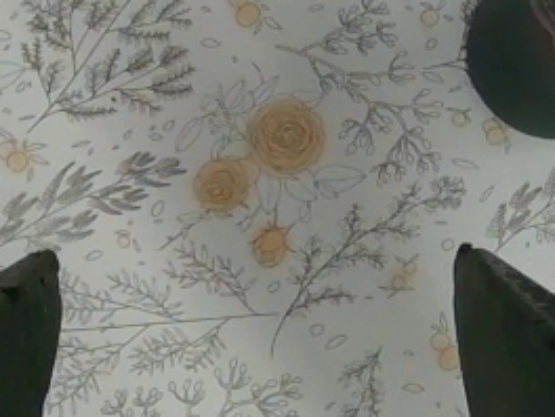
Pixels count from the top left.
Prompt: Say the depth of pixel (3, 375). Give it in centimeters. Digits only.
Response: 11.7

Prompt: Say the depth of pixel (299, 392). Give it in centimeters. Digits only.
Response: 41.9

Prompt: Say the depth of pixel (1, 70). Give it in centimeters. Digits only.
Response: 41.3

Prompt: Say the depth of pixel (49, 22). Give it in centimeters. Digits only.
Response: 41.4

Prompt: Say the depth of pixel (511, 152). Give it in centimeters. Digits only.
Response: 42.3

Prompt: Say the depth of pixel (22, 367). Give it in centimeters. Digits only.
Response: 12.7

